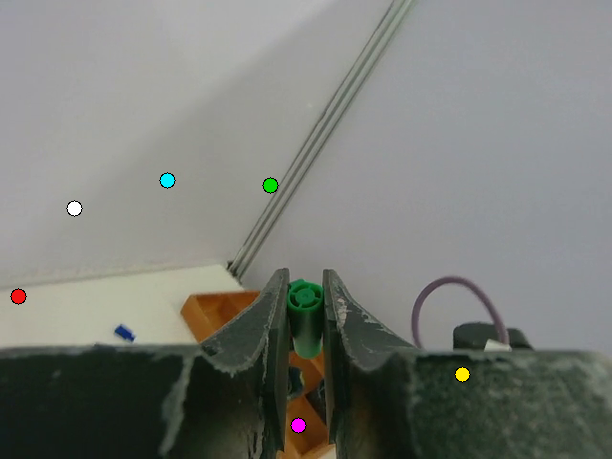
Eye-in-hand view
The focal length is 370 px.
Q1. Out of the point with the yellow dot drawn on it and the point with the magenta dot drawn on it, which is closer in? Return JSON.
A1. {"answer": "point with the yellow dot drawn on it"}

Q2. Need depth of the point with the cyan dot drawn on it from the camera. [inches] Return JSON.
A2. {"answer_in": 25.6}

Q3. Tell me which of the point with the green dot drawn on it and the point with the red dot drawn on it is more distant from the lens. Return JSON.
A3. {"answer": "point with the green dot drawn on it"}

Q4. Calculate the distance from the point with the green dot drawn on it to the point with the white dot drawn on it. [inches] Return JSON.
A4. {"answer_in": 17.1}

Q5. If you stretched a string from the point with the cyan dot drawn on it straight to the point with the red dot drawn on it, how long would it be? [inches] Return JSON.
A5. {"answer_in": 11.0}

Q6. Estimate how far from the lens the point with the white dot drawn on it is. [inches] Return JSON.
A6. {"answer_in": 21.7}

